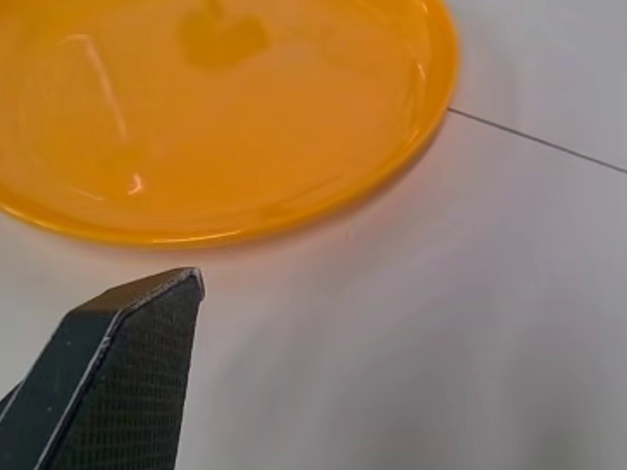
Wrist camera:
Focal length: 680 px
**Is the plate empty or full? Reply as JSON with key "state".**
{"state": "empty"}

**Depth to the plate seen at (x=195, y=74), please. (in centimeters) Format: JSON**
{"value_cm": 29.9}

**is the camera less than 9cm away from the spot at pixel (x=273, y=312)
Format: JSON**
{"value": false}

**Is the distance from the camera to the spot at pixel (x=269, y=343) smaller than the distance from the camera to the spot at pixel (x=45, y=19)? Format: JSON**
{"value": true}

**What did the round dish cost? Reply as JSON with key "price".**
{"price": "can't tell from the photo"}

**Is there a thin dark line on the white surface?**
Yes, a thin dark line runs across the white surface.

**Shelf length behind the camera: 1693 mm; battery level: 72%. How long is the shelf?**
The shelf is 1693 mm long.

